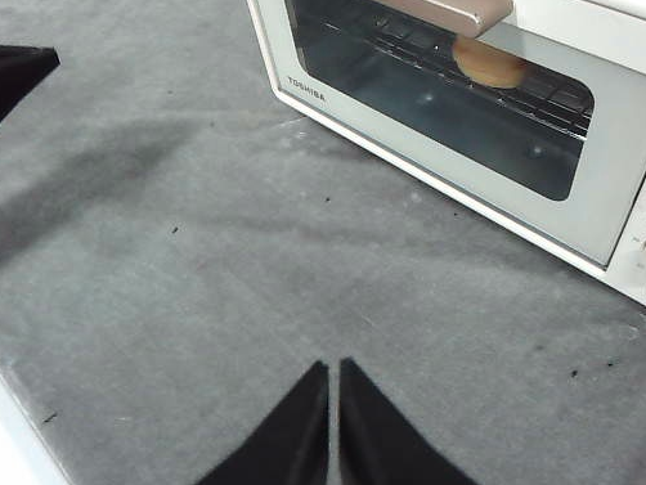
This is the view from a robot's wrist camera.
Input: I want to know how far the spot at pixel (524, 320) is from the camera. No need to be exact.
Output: 37 centimeters
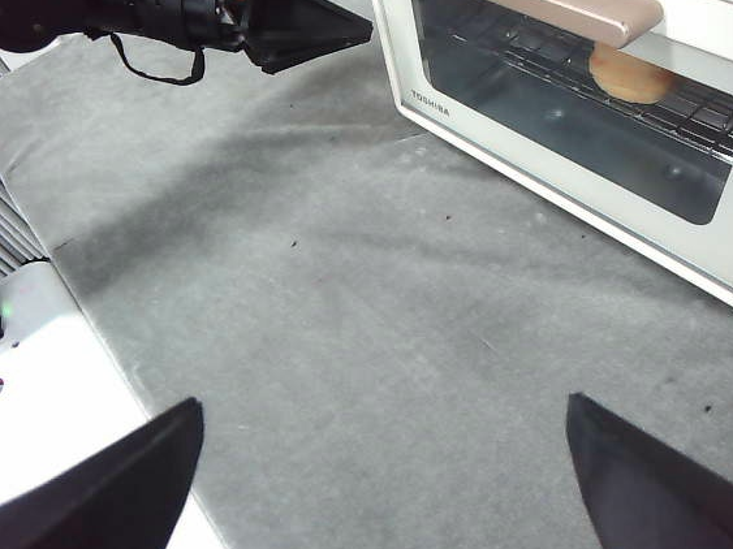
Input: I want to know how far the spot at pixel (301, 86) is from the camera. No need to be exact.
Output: 58 centimeters
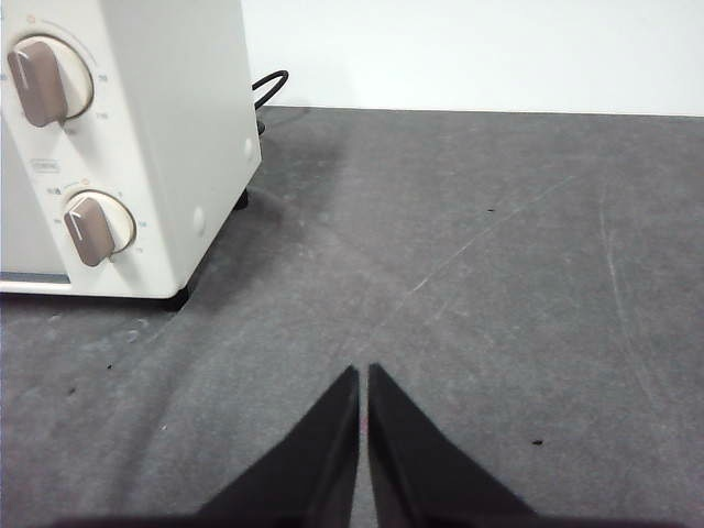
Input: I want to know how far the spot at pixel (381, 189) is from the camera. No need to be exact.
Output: 48 centimeters
